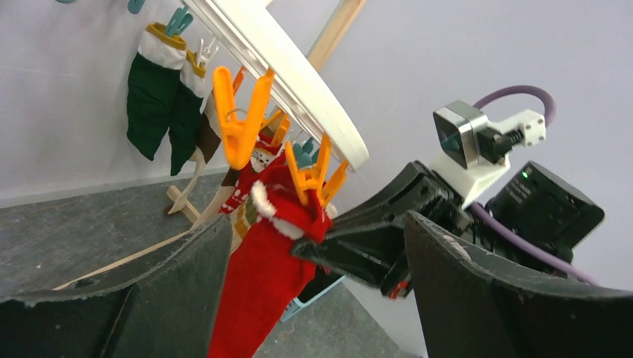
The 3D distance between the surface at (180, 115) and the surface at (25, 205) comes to 0.297 meters.
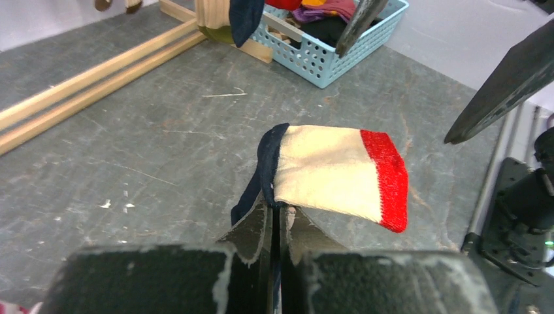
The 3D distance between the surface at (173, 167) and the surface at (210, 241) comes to 0.110 meters.
